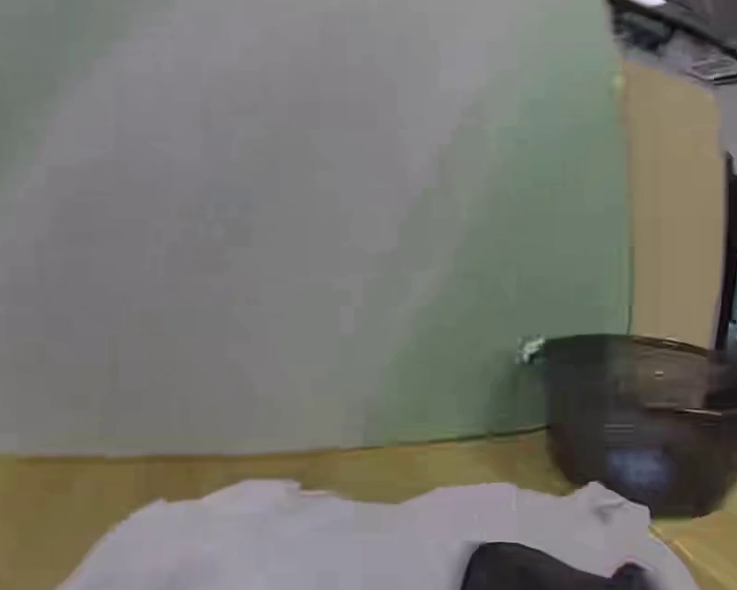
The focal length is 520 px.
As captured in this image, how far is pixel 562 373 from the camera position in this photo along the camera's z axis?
2.157ft

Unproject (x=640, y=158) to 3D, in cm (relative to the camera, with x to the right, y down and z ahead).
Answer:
(48.9, -23.3, 84.1)

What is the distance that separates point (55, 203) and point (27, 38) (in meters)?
0.232

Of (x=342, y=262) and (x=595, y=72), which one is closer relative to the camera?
(x=342, y=262)

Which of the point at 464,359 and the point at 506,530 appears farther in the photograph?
the point at 464,359

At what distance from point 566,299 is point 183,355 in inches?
22.95

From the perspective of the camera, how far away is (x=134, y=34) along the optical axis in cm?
56.7

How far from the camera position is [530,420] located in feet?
2.652

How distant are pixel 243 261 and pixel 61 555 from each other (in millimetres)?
405

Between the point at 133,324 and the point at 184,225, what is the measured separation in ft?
0.465

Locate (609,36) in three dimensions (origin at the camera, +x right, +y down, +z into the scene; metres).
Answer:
(0.450, -0.441, 0.807)

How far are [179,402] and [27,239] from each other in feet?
0.951

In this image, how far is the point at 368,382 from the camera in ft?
2.335

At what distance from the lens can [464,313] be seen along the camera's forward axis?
0.749 meters

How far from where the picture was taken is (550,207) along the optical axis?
2.565 feet

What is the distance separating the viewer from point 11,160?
52.7 centimetres

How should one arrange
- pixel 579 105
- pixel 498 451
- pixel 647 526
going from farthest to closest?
pixel 579 105 > pixel 498 451 > pixel 647 526

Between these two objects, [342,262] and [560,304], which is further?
[560,304]

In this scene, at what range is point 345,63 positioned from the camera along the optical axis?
662mm

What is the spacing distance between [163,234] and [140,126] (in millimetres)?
142

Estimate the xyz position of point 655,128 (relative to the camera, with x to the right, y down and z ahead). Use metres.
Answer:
(0.554, -0.300, 0.878)

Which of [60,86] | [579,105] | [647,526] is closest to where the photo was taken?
[647,526]

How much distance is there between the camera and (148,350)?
2.002 feet
